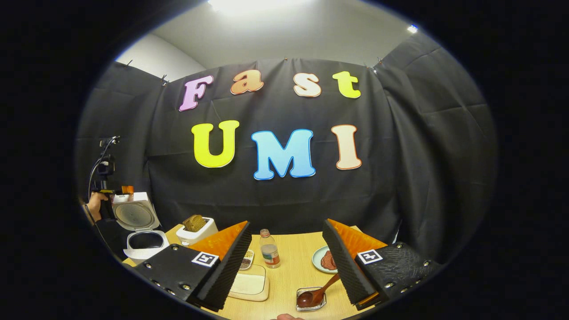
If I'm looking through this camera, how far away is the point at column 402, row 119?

0.727 meters.

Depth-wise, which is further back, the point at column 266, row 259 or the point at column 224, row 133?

The point at column 224, row 133.

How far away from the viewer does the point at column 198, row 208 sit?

0.781 meters.

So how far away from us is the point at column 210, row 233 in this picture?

0.524 meters.

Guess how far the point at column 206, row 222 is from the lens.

0.571 meters.

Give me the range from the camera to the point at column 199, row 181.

0.789 meters.

